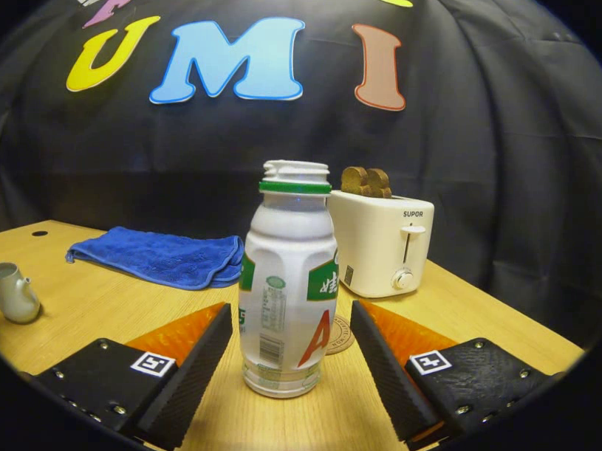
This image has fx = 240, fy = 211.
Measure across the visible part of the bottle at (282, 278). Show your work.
True size ~ 5.2 cm
Edges: (241, 275), (338, 284)
Size in the image = sqrt((338 - 241)**2 + (284 - 275)**2) = 97 px
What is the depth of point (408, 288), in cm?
31.5
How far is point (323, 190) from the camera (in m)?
0.119
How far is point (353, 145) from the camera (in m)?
0.510
